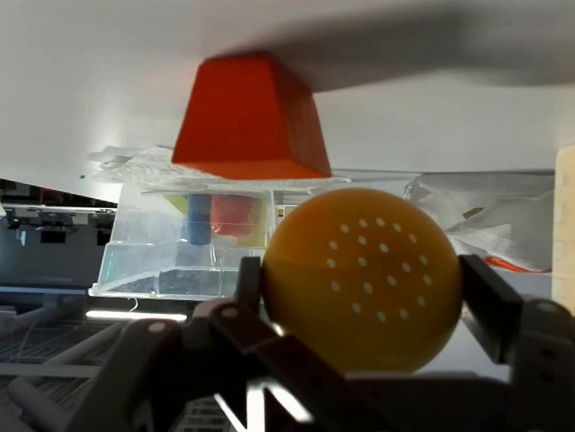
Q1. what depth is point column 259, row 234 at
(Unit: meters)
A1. 0.47 meters

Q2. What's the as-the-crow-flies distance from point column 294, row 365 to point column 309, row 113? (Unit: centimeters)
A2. 9 centimeters

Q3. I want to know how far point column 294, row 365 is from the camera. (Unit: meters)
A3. 0.09 meters

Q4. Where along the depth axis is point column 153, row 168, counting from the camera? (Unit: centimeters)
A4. 33 centimeters

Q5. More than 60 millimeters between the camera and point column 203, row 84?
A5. Yep

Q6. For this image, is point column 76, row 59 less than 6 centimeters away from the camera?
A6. Nope

